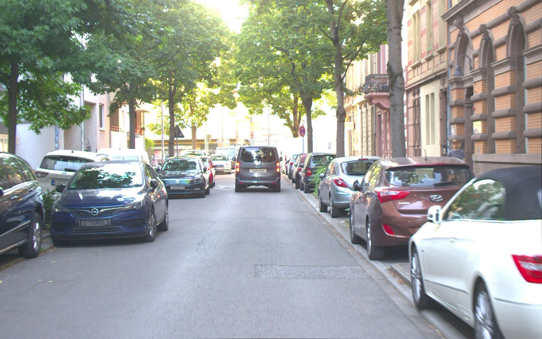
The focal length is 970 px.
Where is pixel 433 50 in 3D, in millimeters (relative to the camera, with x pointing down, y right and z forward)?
(-4441, 6401, 37609)

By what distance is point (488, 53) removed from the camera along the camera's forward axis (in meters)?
27.9

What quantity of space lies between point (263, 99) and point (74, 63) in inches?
2086

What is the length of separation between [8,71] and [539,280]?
52.1 feet

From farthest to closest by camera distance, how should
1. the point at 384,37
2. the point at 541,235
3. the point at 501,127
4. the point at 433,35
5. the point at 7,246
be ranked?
the point at 433,35 → the point at 384,37 → the point at 501,127 → the point at 7,246 → the point at 541,235

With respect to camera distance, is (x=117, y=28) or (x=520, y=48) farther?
(x=520, y=48)

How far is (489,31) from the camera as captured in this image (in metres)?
27.2

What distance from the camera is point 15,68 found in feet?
65.3

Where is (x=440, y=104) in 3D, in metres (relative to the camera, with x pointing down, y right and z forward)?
(-2.31, 6.45, 36.48)

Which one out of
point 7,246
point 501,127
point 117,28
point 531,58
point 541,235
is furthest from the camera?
point 501,127

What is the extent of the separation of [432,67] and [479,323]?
31.9m

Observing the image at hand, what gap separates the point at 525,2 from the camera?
78.5 feet

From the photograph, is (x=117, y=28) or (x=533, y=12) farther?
(x=533, y=12)

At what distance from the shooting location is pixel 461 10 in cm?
3061

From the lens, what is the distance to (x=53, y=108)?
20.6 meters

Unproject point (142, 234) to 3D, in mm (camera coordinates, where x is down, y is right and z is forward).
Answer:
(1165, -2177, 16694)

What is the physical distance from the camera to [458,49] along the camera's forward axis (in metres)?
32.3

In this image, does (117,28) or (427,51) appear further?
(427,51)

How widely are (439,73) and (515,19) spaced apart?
11.2m

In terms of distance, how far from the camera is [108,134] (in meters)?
50.8

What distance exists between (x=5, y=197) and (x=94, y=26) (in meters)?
6.92

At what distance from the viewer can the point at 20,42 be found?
16.5 meters

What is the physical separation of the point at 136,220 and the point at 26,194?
270cm
